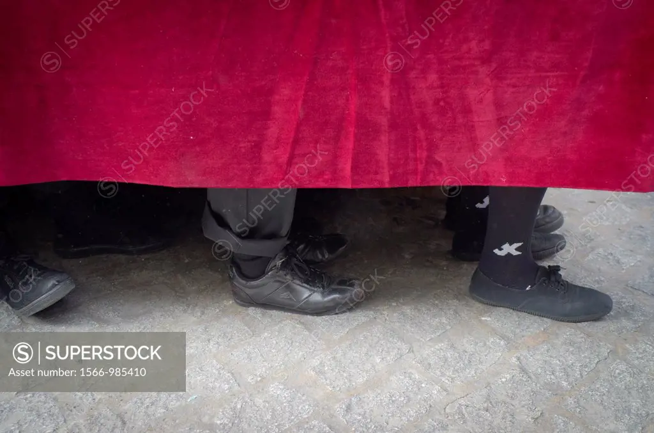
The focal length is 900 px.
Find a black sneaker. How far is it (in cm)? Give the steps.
Pixel: (544, 297)
Endpoints: (469, 287), (612, 305)
Apparent size = √((612 − 469)² + (305 − 287)²) = 144 px
True size ≈ 28.3 cm
Distance from the camera = focal length × true size ÷ apparent size = 900 × 28.3 ÷ 144 = 176.9 cm
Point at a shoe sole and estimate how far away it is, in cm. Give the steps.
Pixel: (545, 316)
Endpoints: (471, 296), (608, 313)
Apparent size = √((608 − 471)² + (313 − 296)²) = 138 px
True size ≈ 26.9 cm
Distance from the camera = focal length × true size ÷ apparent size = 900 × 26.9 ÷ 138 = 175.4 cm
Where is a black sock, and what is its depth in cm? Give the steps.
Pixel: (511, 236)
Endpoints: (506, 285), (515, 188)
Apparent size = √((515 − 506)² + (285 − 188)²) = 97 px
True size ≈ 19.1 cm
Distance from the camera = focal length × true size ÷ apparent size = 900 × 19.1 ÷ 97 = 177.2 cm
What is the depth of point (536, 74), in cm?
151.2
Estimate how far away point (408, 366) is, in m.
1.63
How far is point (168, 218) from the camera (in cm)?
211.4
